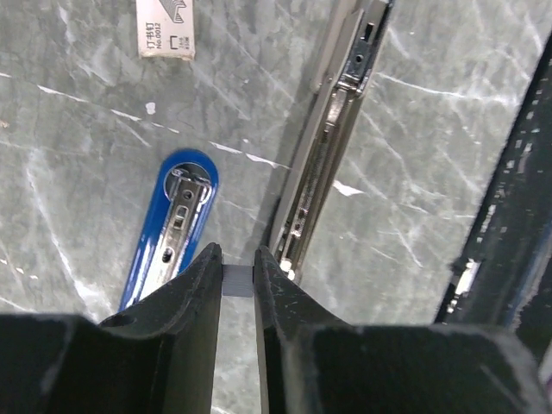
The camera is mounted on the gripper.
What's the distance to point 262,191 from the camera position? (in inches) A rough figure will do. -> Measured from the camera, point 262,191 is 10 inches away.
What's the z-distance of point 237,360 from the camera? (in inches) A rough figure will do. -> The z-distance from the camera to point 237,360 is 11 inches.
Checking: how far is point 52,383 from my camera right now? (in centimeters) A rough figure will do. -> Point 52,383 sits 3 centimeters from the camera.
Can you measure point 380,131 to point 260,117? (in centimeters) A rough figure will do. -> The distance separating point 380,131 and point 260,117 is roughly 9 centimeters.
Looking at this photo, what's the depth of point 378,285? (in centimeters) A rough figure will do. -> Point 378,285 is at a depth of 29 centimeters.
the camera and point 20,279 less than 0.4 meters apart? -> yes
